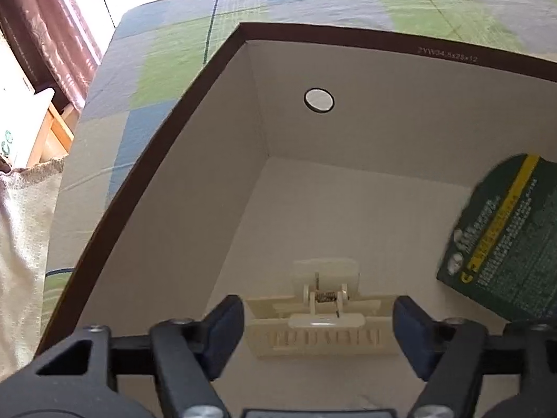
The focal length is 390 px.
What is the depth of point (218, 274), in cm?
24.7
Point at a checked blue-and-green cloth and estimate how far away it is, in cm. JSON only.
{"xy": [433, 3], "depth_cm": 45.6}
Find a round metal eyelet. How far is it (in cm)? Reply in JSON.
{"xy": [318, 101], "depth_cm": 25.2}
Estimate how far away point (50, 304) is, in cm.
24.1
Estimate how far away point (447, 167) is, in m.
0.270
